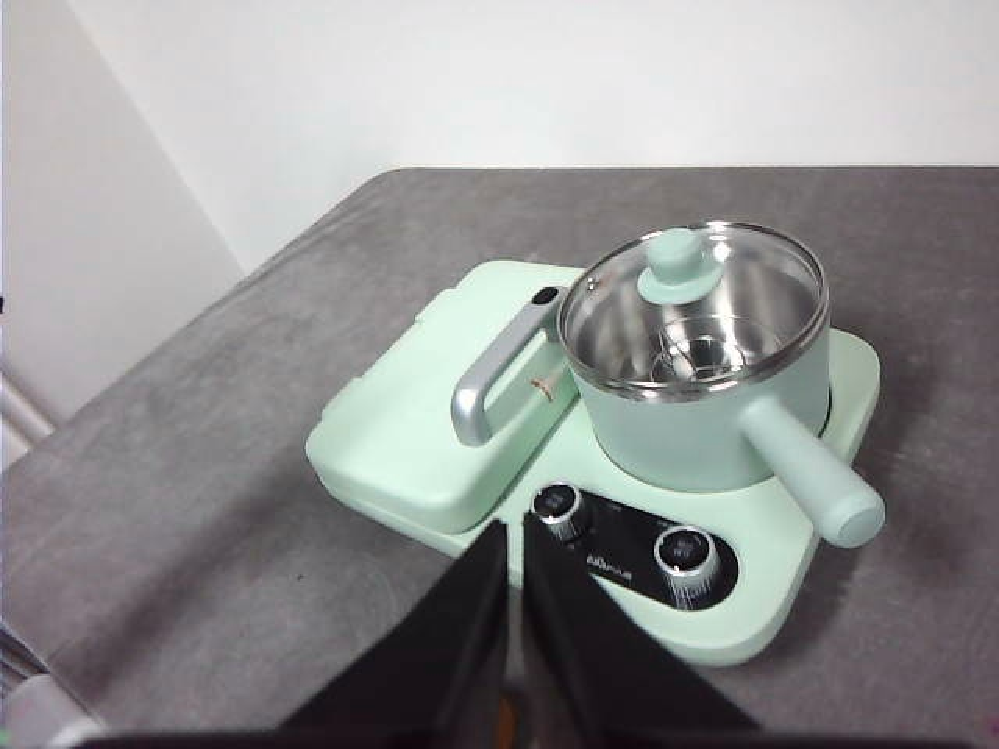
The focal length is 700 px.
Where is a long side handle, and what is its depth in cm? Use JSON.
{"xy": [470, 422], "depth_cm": 45.7}
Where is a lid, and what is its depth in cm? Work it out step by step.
Location: (695, 311)
Endpoints: (568, 349), (820, 269)
Span in pixels = √((820 - 568)² + (349 - 269)²) = 264 px
Actual span ≈ 15.1 cm
Depth = focal length × actual span / span in pixels = 700 × 15.1 / 264 = 40.0 cm
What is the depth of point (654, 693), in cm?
7.1
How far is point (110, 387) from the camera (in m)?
0.87
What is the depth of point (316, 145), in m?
1.21
